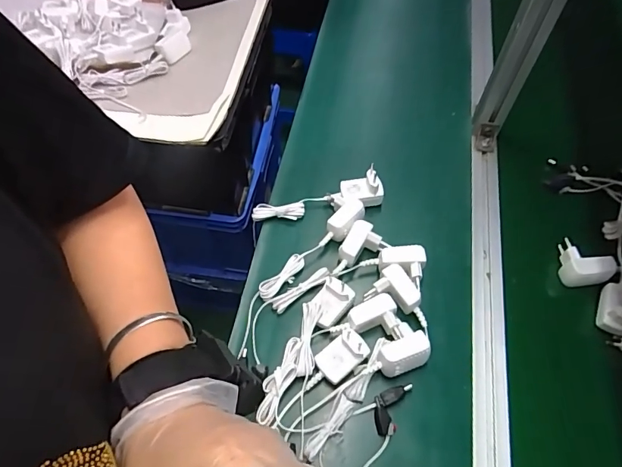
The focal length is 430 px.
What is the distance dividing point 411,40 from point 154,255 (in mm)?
754

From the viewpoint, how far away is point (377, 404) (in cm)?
48.4

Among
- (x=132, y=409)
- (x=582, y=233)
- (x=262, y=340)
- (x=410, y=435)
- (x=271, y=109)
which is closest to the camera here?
(x=132, y=409)

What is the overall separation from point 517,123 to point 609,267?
1.078m

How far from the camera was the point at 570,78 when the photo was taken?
4.232 ft

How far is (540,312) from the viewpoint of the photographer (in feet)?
2.045

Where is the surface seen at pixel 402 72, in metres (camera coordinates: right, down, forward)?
(0.186, -0.327, 0.862)

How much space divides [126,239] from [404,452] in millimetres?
368

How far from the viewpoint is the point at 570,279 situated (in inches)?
22.24

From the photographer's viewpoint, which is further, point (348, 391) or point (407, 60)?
point (407, 60)

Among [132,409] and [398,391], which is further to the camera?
[398,391]

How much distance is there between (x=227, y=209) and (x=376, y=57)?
44.8cm

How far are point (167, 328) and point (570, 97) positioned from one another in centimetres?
149.1

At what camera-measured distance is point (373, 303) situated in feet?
1.720

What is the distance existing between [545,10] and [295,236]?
449mm

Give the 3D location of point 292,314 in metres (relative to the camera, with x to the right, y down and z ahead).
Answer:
(-0.024, 0.104, 0.553)

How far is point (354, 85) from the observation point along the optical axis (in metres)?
0.918

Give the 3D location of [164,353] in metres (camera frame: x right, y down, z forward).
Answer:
(-0.092, 0.075, 0.270)

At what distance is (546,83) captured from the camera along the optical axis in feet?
4.356

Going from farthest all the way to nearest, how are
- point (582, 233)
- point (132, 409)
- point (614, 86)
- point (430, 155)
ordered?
point (614, 86), point (430, 155), point (582, 233), point (132, 409)

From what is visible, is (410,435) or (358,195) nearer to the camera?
(410,435)

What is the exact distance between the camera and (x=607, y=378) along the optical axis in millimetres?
582

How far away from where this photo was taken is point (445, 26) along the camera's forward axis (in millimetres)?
852
